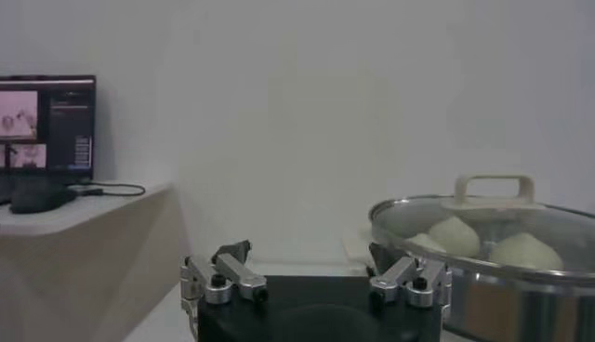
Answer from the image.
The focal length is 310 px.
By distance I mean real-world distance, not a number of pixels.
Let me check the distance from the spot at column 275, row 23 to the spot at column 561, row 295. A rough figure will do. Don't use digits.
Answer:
six hundred eighty-four millimetres
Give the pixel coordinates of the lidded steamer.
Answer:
column 483, row 278
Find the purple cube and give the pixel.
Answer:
purple cube not visible
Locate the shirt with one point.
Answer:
not in view
